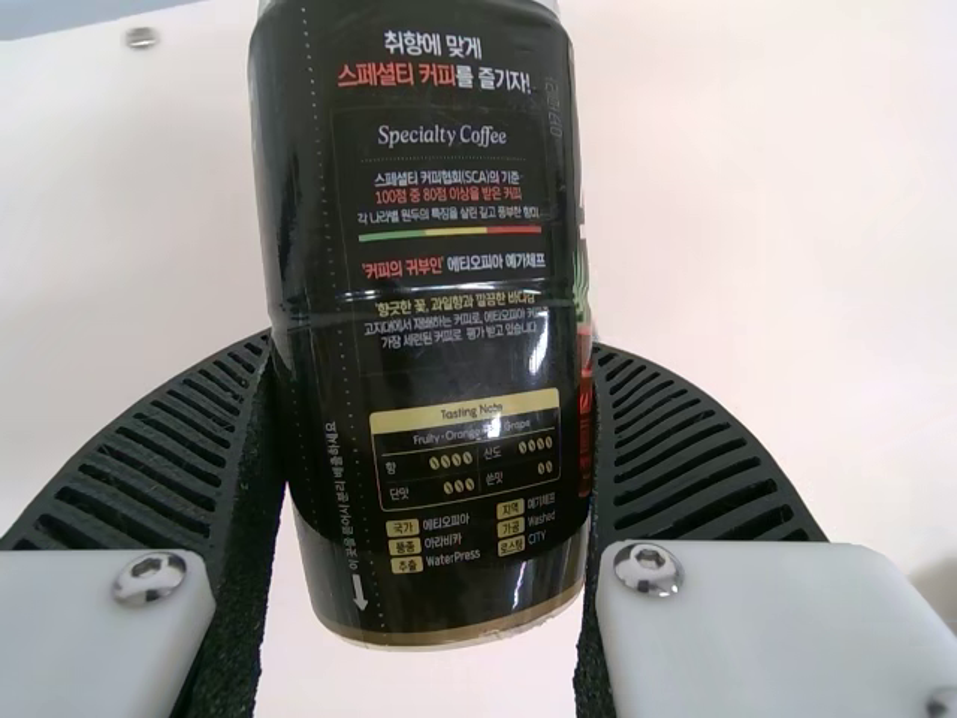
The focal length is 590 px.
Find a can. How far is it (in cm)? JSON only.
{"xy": [416, 133], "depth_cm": 8.9}
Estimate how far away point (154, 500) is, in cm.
7.8
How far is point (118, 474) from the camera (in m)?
0.081
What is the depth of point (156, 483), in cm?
8.1
